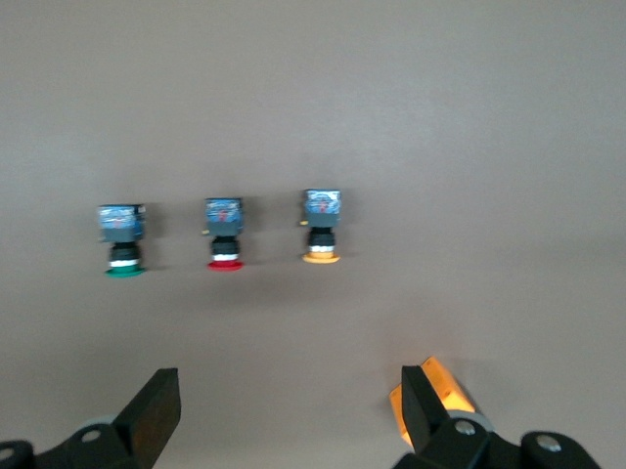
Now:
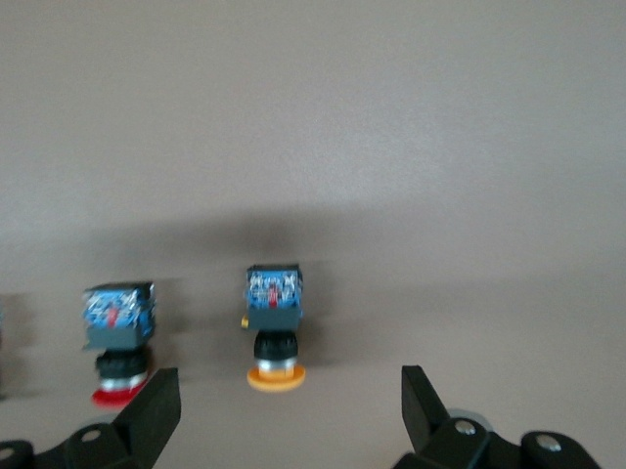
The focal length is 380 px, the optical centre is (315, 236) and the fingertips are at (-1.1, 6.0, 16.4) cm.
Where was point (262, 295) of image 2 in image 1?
[316, 205]
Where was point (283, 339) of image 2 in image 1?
[327, 233]
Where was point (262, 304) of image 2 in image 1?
[315, 211]
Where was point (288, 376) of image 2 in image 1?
[328, 256]
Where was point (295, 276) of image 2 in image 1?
[338, 195]
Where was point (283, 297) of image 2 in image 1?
[328, 207]
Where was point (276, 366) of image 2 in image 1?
[321, 249]
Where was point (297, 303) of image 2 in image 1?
[337, 212]
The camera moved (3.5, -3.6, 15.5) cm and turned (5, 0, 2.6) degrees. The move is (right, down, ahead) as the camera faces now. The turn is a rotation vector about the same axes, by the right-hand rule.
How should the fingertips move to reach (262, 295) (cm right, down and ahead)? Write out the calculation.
Match in image 1: (316, 205)
Lens distortion: small
Corrected for the turn = (316, 205) rotated by (-5, 0, -2.6) degrees = (315, 238)
Shift in y = 238 − 295 = -57 px
Pixels from centre = 238 − 236 = 2 px
Depth = (focal length × move down − pixels from centre × move ahead) ÷ shift = (380 × (-3.6) − 2 × 15.5) ÷ (-57) = (-1368 − 31) ÷ (-57) = -1399 ÷ (-57) = 24.5 cm
Right of the camera = (x − centre x) × depth ÷ focal length = (262 − 315) × 24.5 ÷ 380 = -3.4 cm
Down from the camera = (y − centre y) × depth ÷ focal length = (295 − 236) × 24.5 ÷ 380 = 3.8 cm
Offset = (right, down, depth) − fingertips = (-3.4, 3.8, 24.5) − (-1.1, 6.0, 16.4) = (-2.3, -2.2, 8.1) cm
Is that point where the fingertips would close? no
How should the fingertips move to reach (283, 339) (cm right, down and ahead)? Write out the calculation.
Match in image 1: (327, 233)
Lens distortion: small
Corrected for the turn = (327, 233) rotated by (-5, 0, -2.6) degrees = (328, 266)
Shift in y = 266 − 339 = -73 px
Pixels from centre = 266 − 236 = 30 px
Depth = (focal length × move down − pixels from centre × move ahead) ÷ shift = (380 × (-3.6) − 30 × 15.5) ÷ (-73) = (-1368 − 465) ÷ (-73) = -1833 ÷ (-73) = 25.1 cm
Right of the camera = (x − centre x) × depth ÷ focal length = (283 − 315) × 25.1 ÷ 380 = -2.1 cm
Down from the camera = (y − centre y) × depth ÷ focal length = (339 − 236) × 25.1 ÷ 380 = 6.8 cm
Offset = (right, down, depth) − fingertips = (-2.1, 6.8, 25.1) − (-1.1, 6.0, 16.4) = (-1.0, 0.8, 8.7) cm
Is that point where the fingertips would close? no
